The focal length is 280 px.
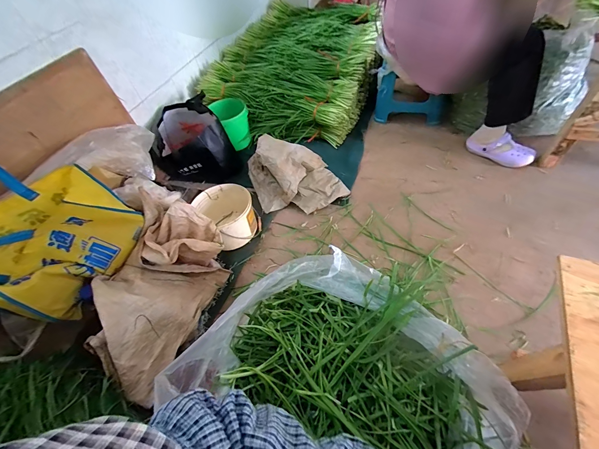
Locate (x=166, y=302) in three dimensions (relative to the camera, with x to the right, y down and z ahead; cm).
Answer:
(-34.3, 20.1, 71.9)

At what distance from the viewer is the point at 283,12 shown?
168.7 cm

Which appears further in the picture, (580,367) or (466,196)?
(466,196)

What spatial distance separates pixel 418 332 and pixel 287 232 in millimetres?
620

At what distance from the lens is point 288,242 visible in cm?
101.2

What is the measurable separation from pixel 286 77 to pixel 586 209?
1.24 metres

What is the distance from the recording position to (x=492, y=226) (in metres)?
0.95

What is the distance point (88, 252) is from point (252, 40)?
1.39 meters

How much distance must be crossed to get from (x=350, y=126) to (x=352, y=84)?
17.7 cm

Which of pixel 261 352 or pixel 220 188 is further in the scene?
pixel 220 188

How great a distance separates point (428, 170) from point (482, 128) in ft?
0.81

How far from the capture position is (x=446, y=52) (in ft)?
3.48

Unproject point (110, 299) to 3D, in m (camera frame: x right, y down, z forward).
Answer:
(-0.458, 0.181, 0.679)

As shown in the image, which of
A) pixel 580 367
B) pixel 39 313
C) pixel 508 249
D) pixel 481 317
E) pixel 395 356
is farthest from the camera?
pixel 508 249

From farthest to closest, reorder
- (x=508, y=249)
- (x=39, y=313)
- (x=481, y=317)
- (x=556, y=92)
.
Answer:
(x=556, y=92) > (x=508, y=249) > (x=481, y=317) > (x=39, y=313)

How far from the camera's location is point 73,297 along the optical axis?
27.40 inches

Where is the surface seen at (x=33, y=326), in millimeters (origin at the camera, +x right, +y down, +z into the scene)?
(-678, 261, 713)

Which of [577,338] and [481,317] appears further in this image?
[481,317]

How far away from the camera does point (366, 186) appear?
1109 mm

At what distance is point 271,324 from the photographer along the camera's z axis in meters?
0.58

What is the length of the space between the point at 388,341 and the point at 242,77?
125.1 cm

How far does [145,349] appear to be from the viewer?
0.67 m

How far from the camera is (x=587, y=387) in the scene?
0.27 meters
